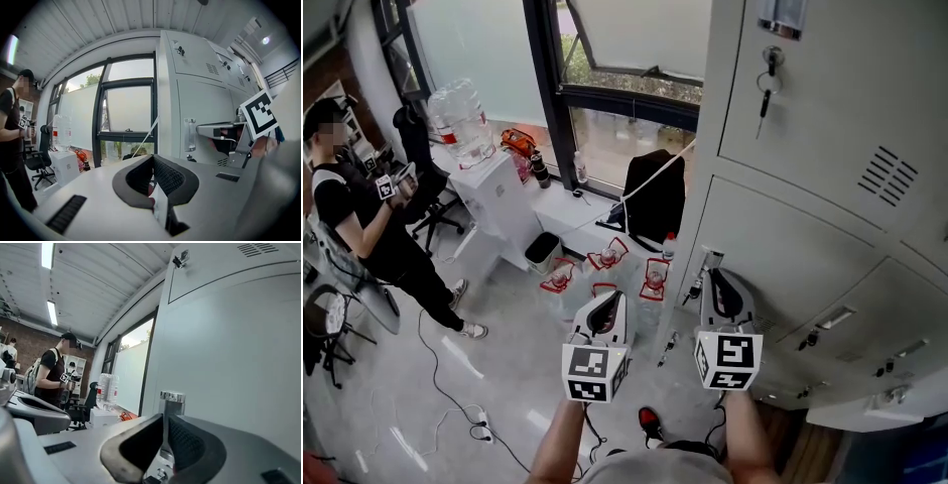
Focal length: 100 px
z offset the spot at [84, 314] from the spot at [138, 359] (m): 0.665
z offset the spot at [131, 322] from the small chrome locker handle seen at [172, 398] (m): 2.008
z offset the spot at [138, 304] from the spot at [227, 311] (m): 1.517
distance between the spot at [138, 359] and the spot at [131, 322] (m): 0.976
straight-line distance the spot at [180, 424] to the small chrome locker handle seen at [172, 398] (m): 0.041
